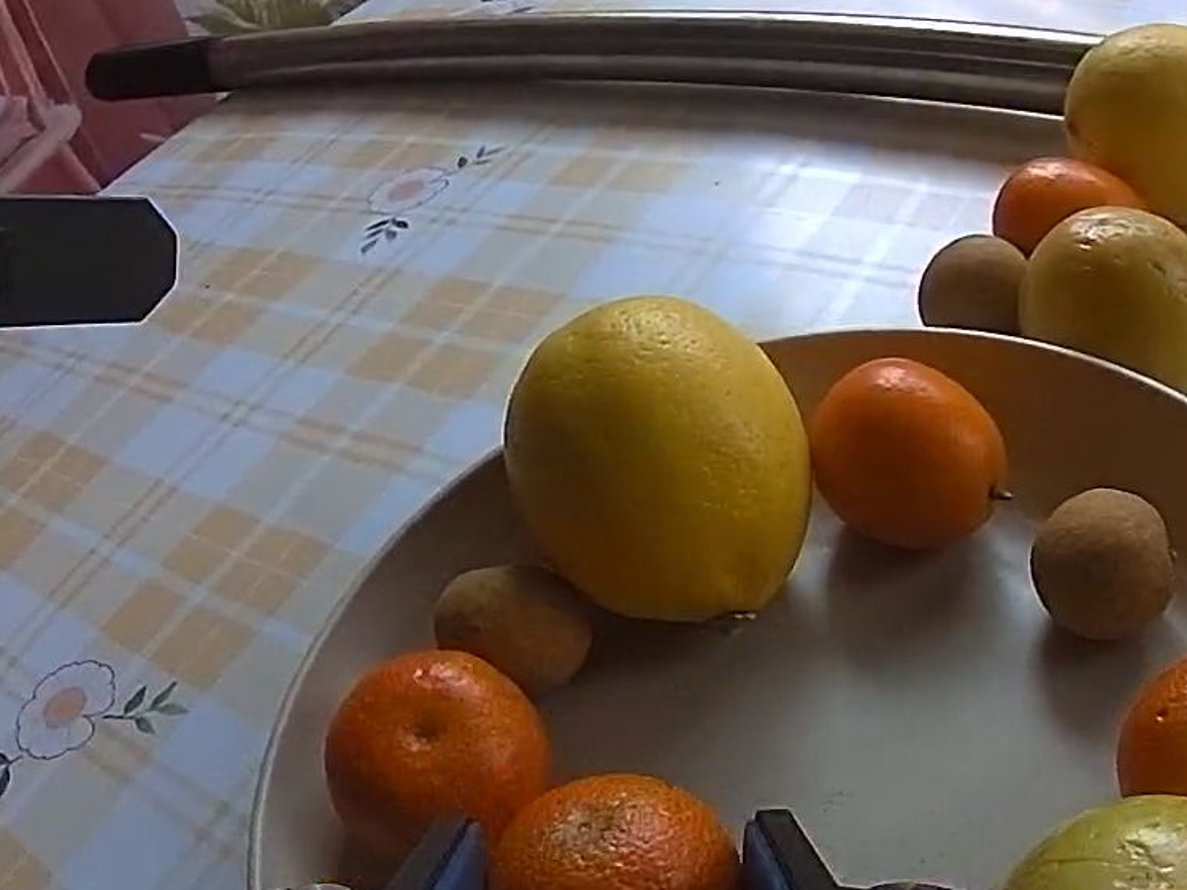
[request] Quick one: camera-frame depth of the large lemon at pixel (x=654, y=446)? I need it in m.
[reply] The camera is 0.205 m from the large lemon at pixel (x=654, y=446).
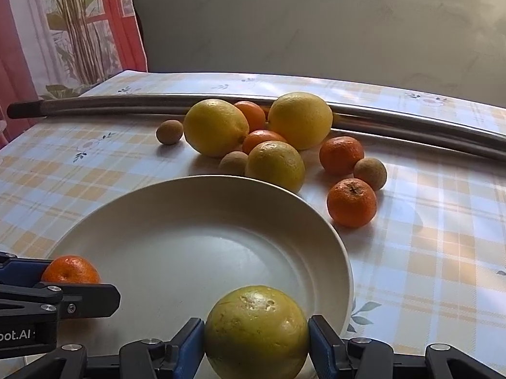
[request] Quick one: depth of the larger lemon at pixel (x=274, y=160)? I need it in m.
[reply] The camera is 0.261 m from the larger lemon at pixel (x=274, y=160).
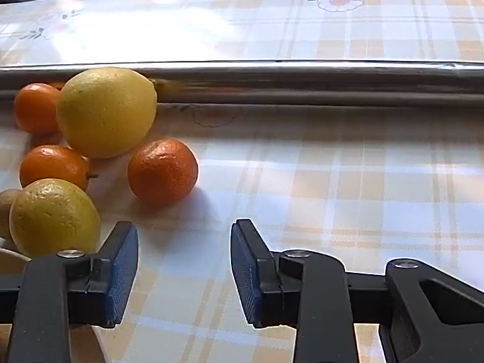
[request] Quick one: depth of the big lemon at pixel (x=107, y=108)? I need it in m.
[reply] The camera is 0.282 m from the big lemon at pixel (x=107, y=108).
